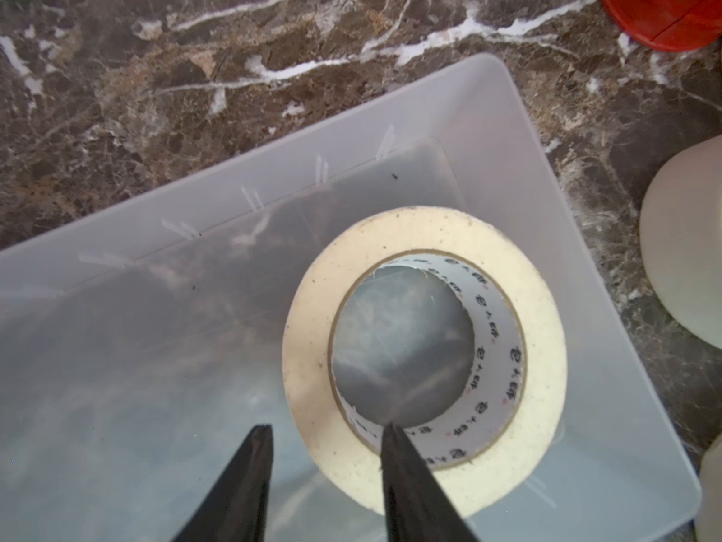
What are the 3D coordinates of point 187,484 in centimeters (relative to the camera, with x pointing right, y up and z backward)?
(-8.4, -9.6, -13.7)

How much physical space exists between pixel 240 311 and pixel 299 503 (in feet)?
0.301

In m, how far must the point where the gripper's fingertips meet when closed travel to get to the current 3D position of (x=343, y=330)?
0.064

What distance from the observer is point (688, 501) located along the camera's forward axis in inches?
4.65

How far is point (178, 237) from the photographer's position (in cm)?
14.0

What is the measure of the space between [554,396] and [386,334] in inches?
2.82

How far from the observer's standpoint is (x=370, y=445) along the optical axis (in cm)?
11.5

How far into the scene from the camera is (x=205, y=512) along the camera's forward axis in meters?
0.059

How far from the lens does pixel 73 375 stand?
13.3cm

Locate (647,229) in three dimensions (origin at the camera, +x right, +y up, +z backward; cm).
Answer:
(15.6, 2.2, -18.6)

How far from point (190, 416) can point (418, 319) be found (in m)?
0.122

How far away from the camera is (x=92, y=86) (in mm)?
148

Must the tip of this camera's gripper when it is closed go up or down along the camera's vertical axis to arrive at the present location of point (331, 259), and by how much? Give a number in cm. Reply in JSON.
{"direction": "up", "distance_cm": 5.4}

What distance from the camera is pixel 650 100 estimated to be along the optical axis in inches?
7.84

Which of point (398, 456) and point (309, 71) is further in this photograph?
point (309, 71)

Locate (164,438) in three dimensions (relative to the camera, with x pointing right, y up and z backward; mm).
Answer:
(-95, -76, -137)

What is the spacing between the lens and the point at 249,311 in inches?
5.85

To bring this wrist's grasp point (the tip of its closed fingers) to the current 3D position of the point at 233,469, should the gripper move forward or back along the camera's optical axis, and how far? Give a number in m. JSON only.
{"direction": "back", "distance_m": 0.023}

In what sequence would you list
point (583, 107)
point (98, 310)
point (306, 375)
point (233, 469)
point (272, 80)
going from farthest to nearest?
1. point (583, 107)
2. point (272, 80)
3. point (98, 310)
4. point (306, 375)
5. point (233, 469)

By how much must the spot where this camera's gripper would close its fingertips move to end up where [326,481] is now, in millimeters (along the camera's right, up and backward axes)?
(-7, -46, -53)

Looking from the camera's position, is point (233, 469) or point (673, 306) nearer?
point (233, 469)

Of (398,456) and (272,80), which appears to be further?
(272,80)

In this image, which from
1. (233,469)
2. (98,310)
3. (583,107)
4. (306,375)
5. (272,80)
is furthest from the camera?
(583,107)

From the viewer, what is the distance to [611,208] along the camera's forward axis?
0.189 m

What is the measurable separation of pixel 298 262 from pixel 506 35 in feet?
0.574

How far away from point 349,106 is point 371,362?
5.17 inches

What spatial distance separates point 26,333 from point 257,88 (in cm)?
16.5
